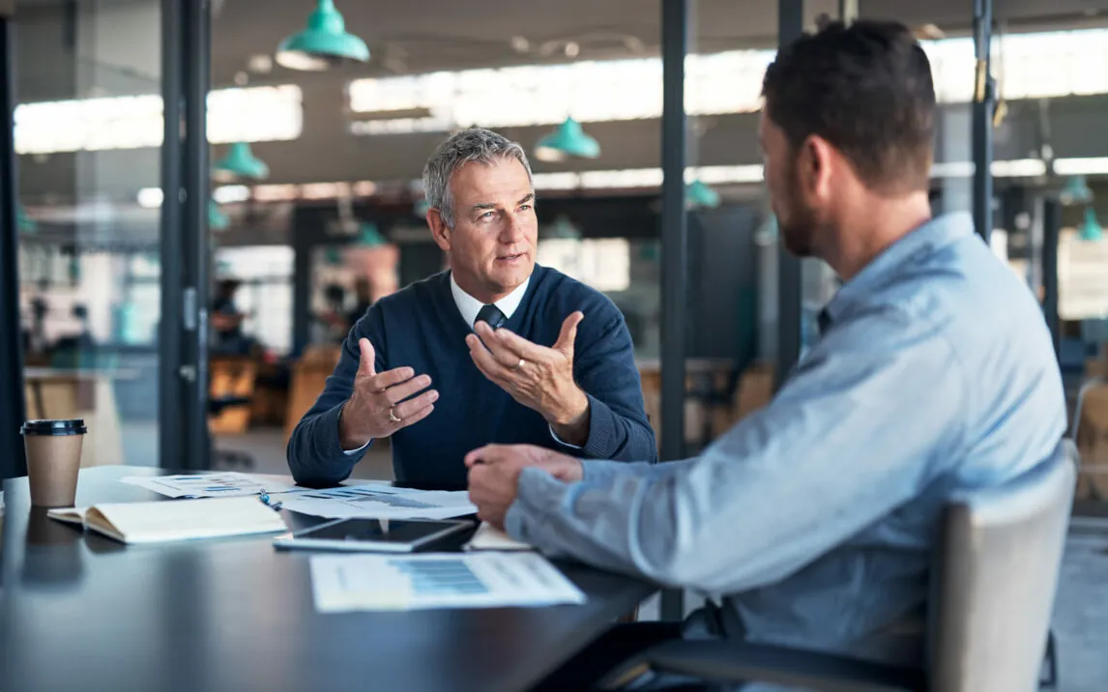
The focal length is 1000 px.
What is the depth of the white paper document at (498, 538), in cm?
125.4
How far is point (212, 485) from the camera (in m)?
1.78
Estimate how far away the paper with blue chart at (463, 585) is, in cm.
107.5
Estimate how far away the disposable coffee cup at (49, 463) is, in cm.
157.5
